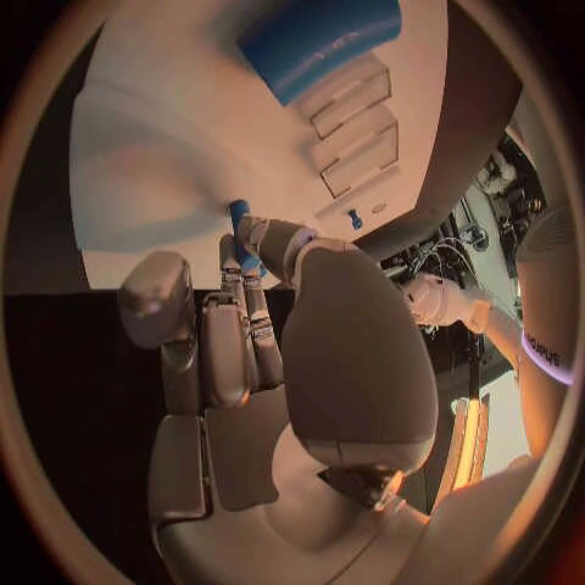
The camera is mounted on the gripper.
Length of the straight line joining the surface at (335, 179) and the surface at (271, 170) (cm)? 5.5 centimeters
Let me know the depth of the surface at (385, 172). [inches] 5.6 inches
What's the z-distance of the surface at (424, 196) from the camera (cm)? 22.3 centimeters
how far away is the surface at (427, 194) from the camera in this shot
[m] 0.217 meters
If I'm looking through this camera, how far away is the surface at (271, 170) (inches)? 4.7 inches
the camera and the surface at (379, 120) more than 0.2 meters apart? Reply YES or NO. NO
